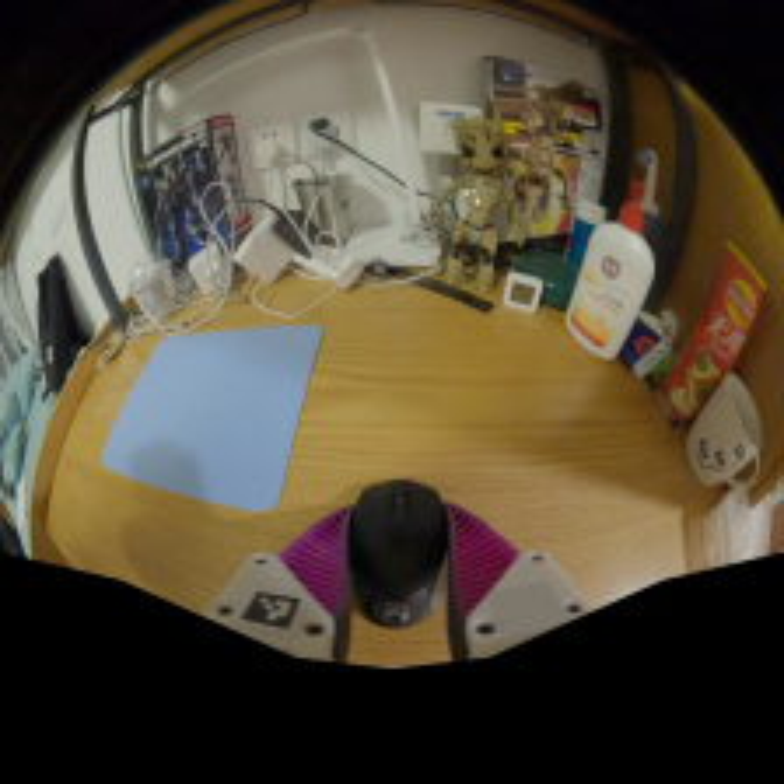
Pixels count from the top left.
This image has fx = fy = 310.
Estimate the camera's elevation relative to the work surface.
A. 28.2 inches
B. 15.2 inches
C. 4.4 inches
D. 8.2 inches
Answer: D. 8.2 inches
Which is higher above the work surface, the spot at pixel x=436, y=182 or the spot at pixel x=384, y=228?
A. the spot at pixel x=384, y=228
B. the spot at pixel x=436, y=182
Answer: B. the spot at pixel x=436, y=182
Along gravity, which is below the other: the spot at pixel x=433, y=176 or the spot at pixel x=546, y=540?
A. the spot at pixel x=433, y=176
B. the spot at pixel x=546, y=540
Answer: B. the spot at pixel x=546, y=540
